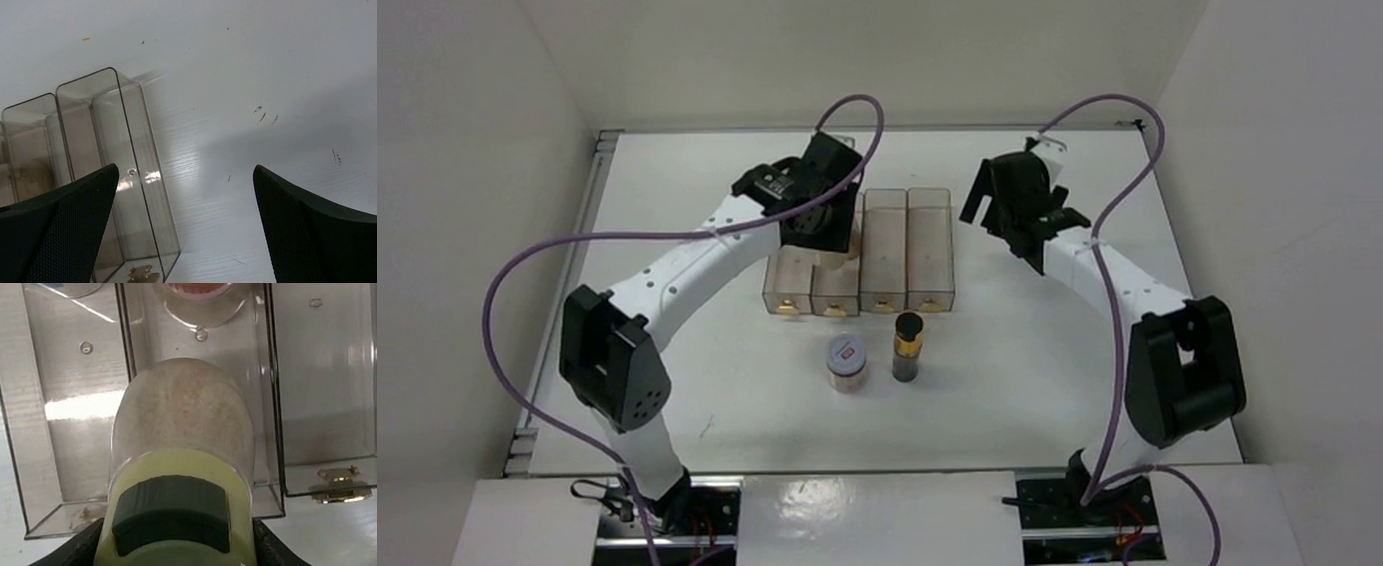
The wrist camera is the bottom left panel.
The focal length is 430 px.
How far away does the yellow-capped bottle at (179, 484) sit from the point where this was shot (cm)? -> around 11.6 cm
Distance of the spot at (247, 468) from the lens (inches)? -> around 5.9 in
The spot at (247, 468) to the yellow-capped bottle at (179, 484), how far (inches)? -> around 1.6 in
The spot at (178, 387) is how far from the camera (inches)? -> around 6.7 in
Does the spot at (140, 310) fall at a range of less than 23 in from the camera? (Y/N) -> Y
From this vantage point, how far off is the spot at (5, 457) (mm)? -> around 322 mm
